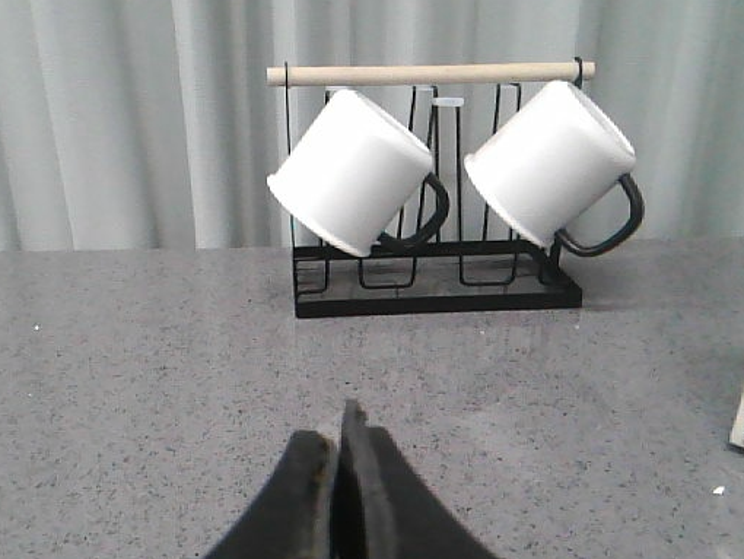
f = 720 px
the cup at (358, 164), width
Measure in centimeters. Answer: 12.6 cm
Need depth of the cup at (358, 164) from the camera. Measure in centimeters. Answer: 47.8 cm
